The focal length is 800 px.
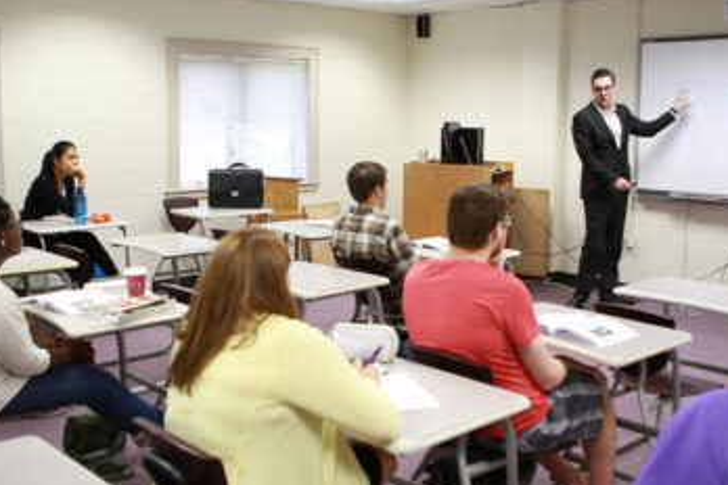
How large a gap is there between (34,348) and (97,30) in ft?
14.7

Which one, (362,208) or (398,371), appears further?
(362,208)

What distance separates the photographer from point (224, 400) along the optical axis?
1.79m

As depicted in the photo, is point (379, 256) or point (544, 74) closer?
point (379, 256)

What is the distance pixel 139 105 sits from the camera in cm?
692

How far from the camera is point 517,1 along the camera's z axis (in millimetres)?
7590

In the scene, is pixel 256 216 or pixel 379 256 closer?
pixel 379 256

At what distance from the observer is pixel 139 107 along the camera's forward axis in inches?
273

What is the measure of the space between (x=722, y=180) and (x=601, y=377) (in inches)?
176

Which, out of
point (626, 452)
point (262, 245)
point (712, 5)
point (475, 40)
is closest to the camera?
point (262, 245)

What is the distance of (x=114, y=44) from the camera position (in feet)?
22.0

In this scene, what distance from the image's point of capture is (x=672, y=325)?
311 centimetres

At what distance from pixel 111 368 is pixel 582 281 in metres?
3.50

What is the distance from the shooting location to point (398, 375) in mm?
2331

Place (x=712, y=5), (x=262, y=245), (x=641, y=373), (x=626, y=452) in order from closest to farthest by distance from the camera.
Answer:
(x=262, y=245) → (x=641, y=373) → (x=626, y=452) → (x=712, y=5)

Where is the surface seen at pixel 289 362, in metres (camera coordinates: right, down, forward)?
(-0.16, 0.26, 1.74)

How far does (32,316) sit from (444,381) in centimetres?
212

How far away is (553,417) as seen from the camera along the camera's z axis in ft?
8.46

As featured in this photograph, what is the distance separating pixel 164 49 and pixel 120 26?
434 millimetres

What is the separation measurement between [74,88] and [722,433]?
6241 mm

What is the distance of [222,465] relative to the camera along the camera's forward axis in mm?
1740

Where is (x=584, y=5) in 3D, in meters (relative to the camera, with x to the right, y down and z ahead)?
(2.02, -2.17, 7.32)

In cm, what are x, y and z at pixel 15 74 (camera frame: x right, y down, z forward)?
(-274, -133, 622)
